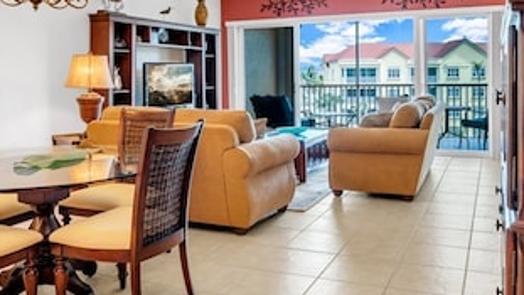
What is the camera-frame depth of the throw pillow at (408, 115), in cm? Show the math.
Edge pixels: (392, 114), (424, 114)
True size parallel to the image plane ~ 28.8 cm
Size in pixels = 424 - 392 = 32 px
Focal length ~ 500 px
Distance from the camera = focal length * true size / size in pixels = 500 * 28.8 / 32 = 450.0 cm
